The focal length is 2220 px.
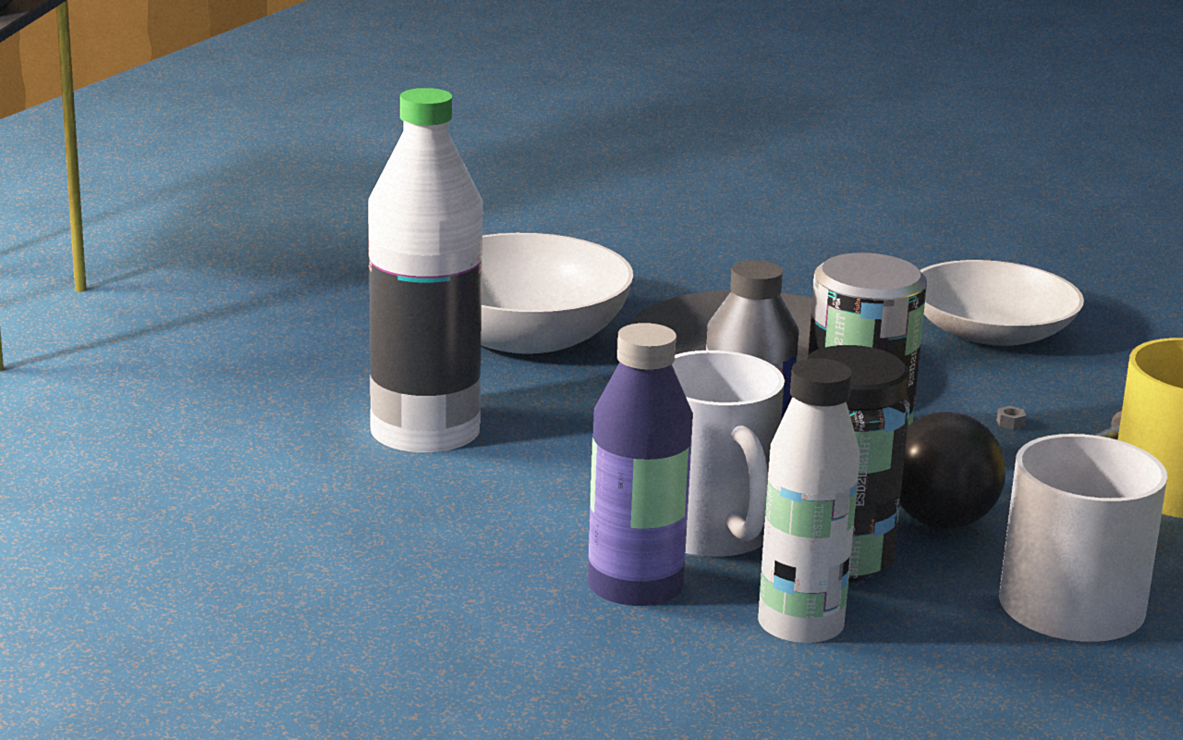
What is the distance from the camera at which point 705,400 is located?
4.167ft

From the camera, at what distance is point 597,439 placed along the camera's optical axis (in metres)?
1.157

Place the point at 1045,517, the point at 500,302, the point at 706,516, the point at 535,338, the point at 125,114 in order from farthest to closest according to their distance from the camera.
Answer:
the point at 125,114, the point at 500,302, the point at 535,338, the point at 706,516, the point at 1045,517

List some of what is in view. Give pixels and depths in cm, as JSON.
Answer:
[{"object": "bottle", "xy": [425, 286], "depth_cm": 129.5}]

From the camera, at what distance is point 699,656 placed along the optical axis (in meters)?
1.136

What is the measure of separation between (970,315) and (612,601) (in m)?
0.477

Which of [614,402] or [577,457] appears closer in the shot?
[614,402]

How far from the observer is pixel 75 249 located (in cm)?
153.7

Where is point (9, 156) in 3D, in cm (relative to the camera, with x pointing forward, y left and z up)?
(180.6, 47.4, 17.4)

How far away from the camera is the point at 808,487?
111.5 centimetres

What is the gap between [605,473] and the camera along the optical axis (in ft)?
3.796

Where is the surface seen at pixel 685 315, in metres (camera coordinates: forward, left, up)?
(1.505, -0.064, 0.037)

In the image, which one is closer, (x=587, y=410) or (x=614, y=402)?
(x=614, y=402)

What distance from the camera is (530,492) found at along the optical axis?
1296mm

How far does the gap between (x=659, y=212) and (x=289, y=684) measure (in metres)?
0.725

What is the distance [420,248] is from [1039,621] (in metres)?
0.409

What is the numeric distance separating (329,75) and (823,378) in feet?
3.415

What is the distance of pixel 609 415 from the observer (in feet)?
3.761
